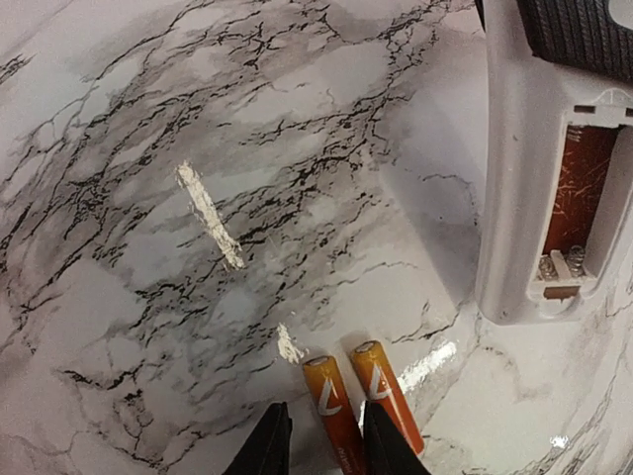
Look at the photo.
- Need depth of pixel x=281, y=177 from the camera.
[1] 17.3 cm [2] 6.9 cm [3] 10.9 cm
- [3]
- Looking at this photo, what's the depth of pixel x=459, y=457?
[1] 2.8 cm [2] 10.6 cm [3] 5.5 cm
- [2]
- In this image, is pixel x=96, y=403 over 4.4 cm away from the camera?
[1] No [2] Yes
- [2]
